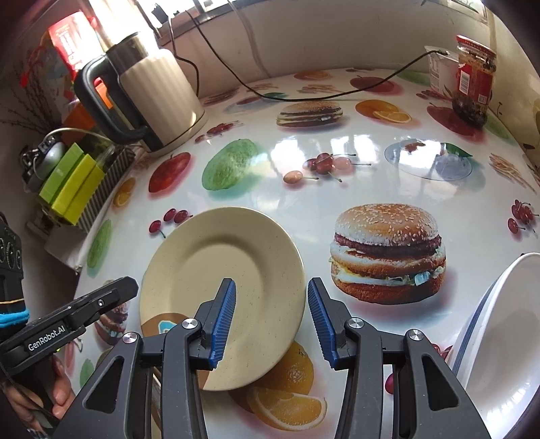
Depth reading at pixel (201, 162)?
The camera is separated from pixel (201, 162) by 267 millimetres.
Find the depth of pixel (216, 113).
The range from the camera to pixel (216, 113) is 354 millimetres.
Report the depth value at pixel (308, 317).
The distance between the lens and pixel (308, 317) is 131 millimetres.
camera to pixel (117, 111) distance pls
Pixel (117, 111) is at a depth of 226 millimetres.
what is distance of pixel (118, 198) to the camera
The camera sees pixel (118, 198) at a depth of 313 millimetres.
Along the viewing direction, how far away is pixel (274, 162)?
The image puts pixel (274, 162) at a depth of 218 millimetres.
